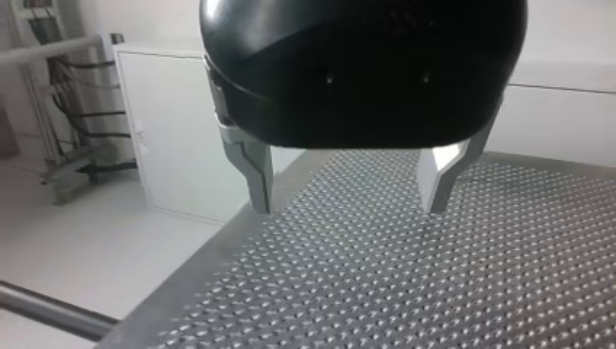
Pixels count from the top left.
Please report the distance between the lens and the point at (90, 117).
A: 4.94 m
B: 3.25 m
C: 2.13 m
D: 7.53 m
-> C
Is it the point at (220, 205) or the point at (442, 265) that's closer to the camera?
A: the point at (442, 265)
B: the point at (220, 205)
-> A
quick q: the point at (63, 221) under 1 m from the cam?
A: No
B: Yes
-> A
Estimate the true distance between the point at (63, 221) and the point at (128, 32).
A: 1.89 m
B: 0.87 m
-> B
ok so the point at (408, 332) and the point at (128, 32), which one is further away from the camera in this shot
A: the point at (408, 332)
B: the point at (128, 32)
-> B
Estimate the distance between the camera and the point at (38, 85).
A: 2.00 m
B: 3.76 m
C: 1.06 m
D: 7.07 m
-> A
